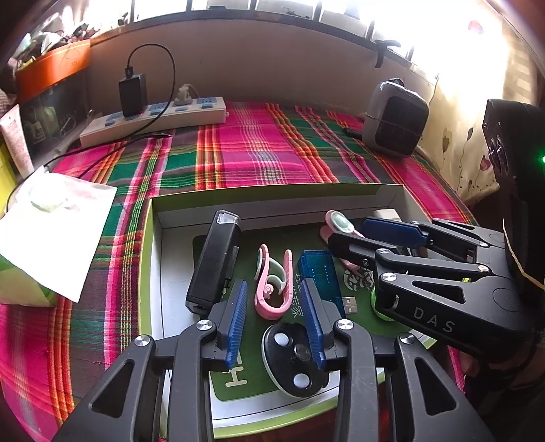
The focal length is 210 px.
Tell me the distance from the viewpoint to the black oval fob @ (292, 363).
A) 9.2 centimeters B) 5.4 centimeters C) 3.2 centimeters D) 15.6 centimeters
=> A
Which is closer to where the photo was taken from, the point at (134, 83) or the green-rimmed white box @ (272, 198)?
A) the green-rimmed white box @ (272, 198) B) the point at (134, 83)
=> A
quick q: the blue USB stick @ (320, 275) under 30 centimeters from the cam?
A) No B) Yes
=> B
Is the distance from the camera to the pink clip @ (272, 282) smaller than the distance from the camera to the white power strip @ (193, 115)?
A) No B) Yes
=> B
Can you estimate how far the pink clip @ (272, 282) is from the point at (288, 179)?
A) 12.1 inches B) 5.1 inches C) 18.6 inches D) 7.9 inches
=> B
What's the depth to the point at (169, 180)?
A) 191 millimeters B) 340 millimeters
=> A
